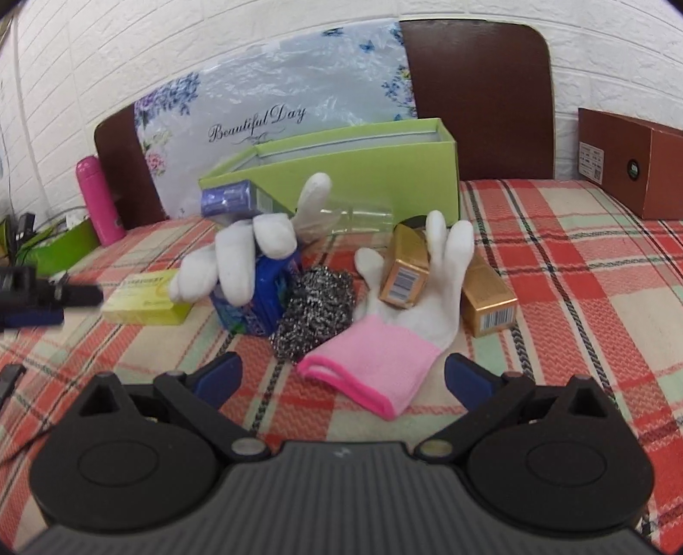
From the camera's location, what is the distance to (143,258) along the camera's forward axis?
0.41 metres

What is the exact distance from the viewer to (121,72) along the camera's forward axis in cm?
42.4

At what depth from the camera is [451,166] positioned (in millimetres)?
269

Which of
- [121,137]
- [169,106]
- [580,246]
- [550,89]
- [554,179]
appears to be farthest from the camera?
[121,137]

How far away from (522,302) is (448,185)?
0.431ft

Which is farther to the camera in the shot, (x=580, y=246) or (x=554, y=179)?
(x=554, y=179)

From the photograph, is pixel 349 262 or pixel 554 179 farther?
pixel 554 179

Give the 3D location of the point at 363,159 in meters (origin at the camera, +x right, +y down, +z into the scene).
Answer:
(0.020, -0.108, 0.280)

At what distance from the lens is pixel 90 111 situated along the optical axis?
47.6 centimetres

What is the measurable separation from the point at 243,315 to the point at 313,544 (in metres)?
0.19

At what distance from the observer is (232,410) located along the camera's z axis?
0.566ft

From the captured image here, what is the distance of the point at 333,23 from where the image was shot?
357 mm

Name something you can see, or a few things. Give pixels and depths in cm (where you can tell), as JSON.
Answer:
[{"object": "open green box", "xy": [363, 170], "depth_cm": 28.7}, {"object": "blue pack", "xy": [259, 299]}, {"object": "purple-ended box", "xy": [231, 200], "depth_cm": 19.5}, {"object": "floral board", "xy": [277, 114], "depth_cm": 42.5}, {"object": "brown box", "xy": [634, 157]}, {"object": "steel scourer", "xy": [318, 310], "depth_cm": 20.0}]

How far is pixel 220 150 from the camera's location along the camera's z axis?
0.47 meters

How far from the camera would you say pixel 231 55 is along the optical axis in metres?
0.40

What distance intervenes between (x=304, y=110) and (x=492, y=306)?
1.246 feet

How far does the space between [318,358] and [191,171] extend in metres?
0.48

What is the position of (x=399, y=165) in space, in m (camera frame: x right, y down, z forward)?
(0.053, -0.102, 0.277)
